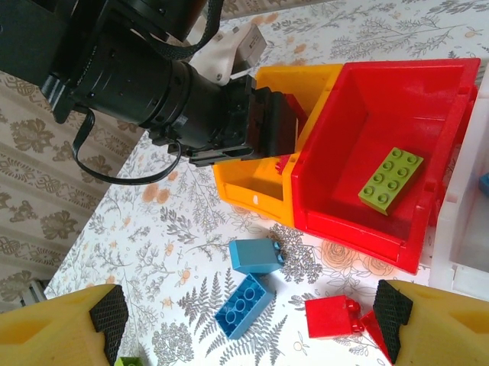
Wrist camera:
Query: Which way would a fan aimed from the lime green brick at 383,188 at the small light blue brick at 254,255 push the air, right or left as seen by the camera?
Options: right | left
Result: left
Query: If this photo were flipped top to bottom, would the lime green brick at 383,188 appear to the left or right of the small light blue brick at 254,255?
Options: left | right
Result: right
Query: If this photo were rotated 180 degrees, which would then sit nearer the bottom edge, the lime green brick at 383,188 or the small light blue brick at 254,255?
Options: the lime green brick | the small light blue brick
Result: the lime green brick
